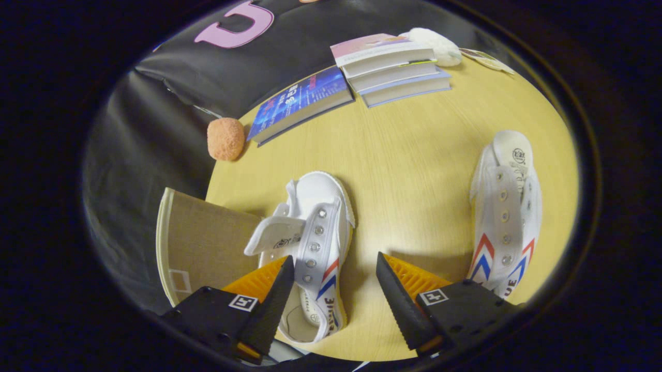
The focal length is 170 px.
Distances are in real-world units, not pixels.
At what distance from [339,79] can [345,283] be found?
1.328 feet

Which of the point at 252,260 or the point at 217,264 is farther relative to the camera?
the point at 252,260

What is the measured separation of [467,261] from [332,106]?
0.356 metres

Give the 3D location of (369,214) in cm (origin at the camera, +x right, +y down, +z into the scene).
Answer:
(4.2, 3.0, 20.5)

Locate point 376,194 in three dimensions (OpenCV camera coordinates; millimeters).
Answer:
(52, 2, 209)

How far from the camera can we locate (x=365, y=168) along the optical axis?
22.6cm

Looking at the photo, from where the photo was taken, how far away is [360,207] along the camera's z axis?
0.702 feet

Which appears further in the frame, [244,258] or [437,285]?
[244,258]

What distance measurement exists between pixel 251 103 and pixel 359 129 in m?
0.677

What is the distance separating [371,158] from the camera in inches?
8.92

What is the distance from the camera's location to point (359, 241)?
0.200 m

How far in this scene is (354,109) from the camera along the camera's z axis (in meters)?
0.265

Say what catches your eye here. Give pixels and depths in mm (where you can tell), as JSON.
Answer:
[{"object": "yellow wooden table", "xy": [414, 170], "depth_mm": 193}, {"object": "storage box", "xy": [201, 243], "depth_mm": 163}, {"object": "orange sponge ball", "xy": [225, 138], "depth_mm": 367}, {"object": "white canvas shoe", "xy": [315, 243]}, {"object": "blue book", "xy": [300, 104], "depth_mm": 300}]

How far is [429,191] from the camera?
0.582ft

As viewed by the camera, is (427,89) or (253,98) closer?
(427,89)

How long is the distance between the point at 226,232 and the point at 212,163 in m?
0.664

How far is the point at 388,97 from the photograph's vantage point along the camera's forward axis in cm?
23.0

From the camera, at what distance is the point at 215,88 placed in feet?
1.542
